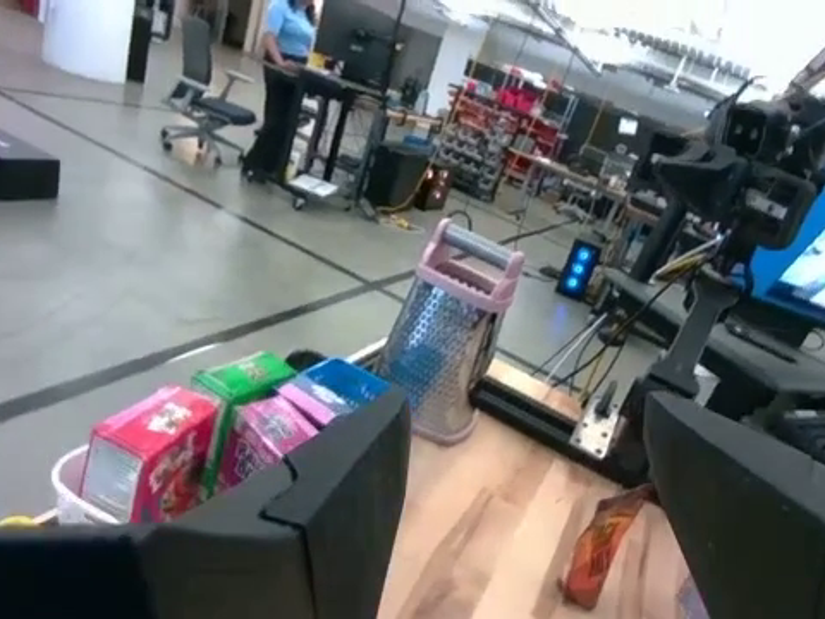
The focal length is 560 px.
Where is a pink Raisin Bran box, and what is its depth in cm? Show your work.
Pixel: (148, 446)
Edge pixels: (89, 443), (201, 464)
Size in pixels = sqrt((201 - 89)**2 + (464 - 443)**2) = 114 px
Physical size ~ 7.6 cm
Distance from the camera = focal length * physical size / size in pixels = 560 * 7.6 / 114 = 37.3 cm
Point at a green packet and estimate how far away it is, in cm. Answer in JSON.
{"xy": [243, 380], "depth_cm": 43.6}
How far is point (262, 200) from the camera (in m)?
4.003
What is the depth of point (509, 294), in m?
0.660
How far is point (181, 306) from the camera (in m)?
2.398
